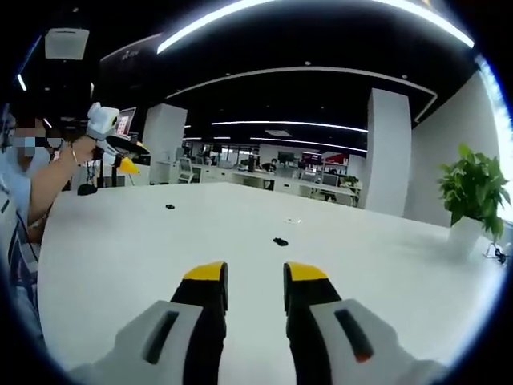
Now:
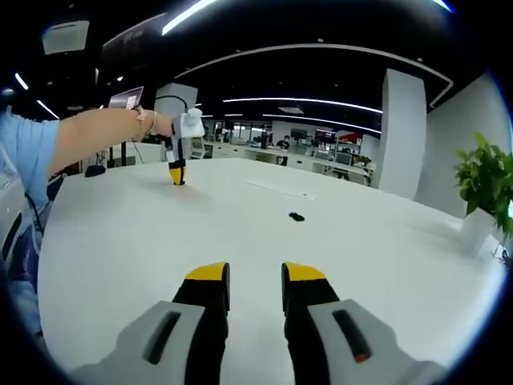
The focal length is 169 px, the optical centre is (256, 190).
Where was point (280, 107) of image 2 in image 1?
[267, 130]
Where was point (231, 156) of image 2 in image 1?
[218, 180]
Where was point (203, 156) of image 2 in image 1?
[191, 179]
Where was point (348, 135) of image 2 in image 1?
[334, 156]
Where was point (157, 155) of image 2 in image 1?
[146, 177]
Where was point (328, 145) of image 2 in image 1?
[314, 167]
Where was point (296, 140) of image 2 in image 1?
[283, 163]
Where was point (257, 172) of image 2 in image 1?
[244, 195]
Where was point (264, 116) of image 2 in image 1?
[251, 139]
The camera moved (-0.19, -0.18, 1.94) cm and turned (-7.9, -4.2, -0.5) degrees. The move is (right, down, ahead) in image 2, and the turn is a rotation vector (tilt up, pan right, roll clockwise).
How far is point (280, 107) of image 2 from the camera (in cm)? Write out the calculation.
In image 1: (267, 130)
Lens distortion: too large to triangulate
Depth by eye ≈ 423.4 cm
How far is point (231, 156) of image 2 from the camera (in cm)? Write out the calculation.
In image 1: (218, 180)
Lens distortion: small
Corrected for the turn = (218, 180) rotated by (7.9, 4.2, 0.5) degrees = (230, 156)
Disparity in x = 230 - 231 = -1 px, too small to triangulate
Depth by eye ≈ 295.7 cm
